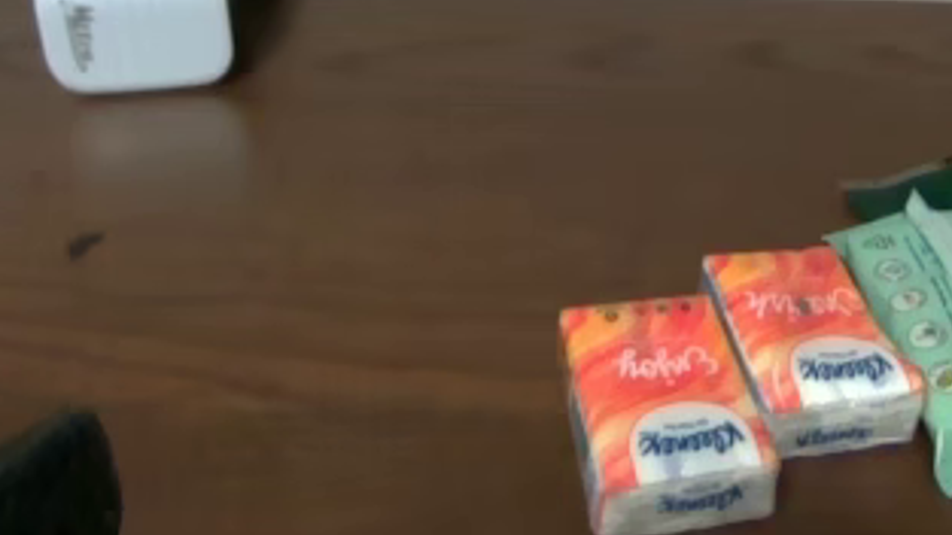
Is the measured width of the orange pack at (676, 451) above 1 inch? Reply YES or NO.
YES

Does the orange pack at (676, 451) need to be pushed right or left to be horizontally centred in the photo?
left

